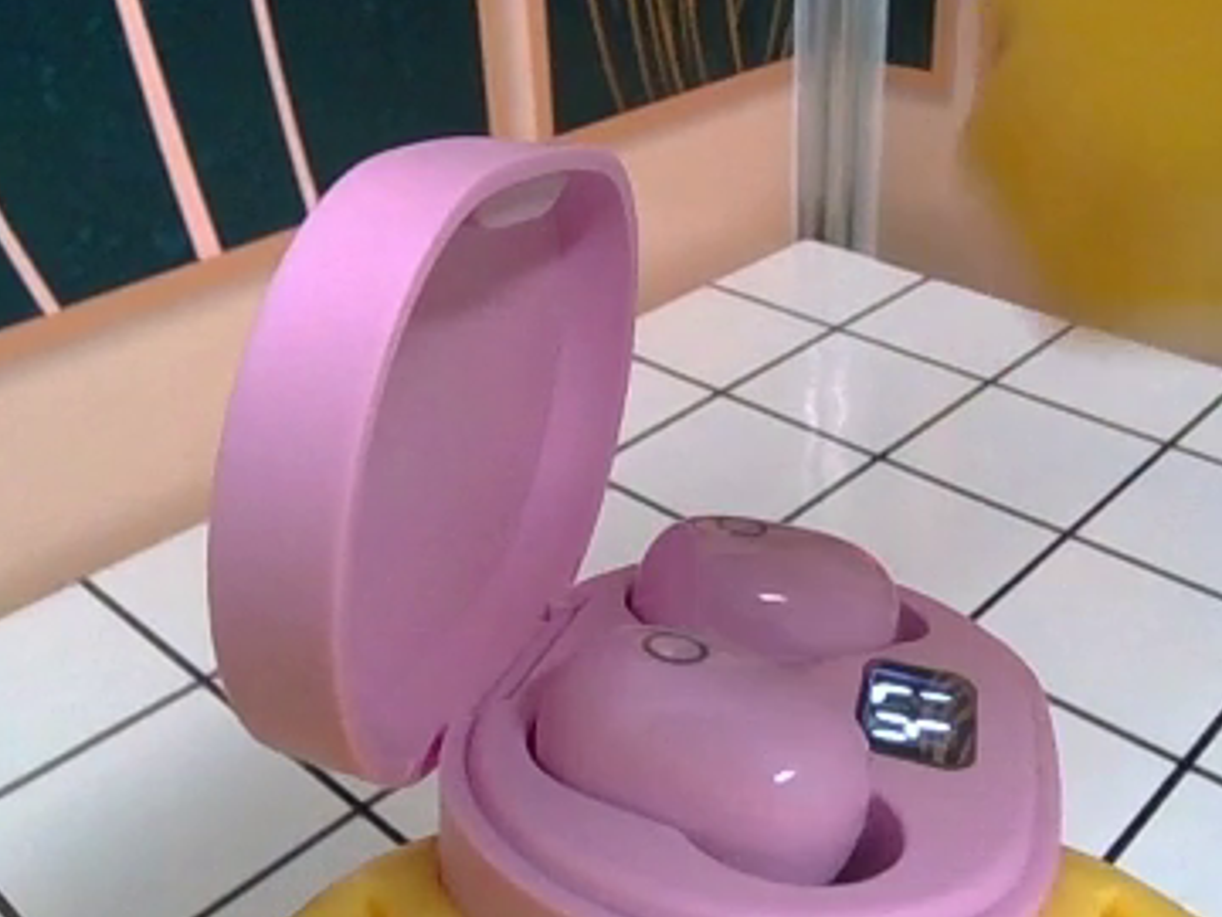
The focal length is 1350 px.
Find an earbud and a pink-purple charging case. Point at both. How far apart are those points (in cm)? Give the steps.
Earbud: at (700, 738), depth ≈ 8.1 cm
Pink-purple charging case: at (422, 429), depth ≈ 9.5 cm
Difference in the image plane ≈ 2.7 cm
Depth difference = 9.5 − 8.1 = 1.4 cm
Total distance = √(difference in the image plane² + depth difference²) = √(2.7² + 1.4²) = 3.0 cm
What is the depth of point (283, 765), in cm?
47.0
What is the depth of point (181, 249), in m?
0.567
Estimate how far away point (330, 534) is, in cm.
6.8
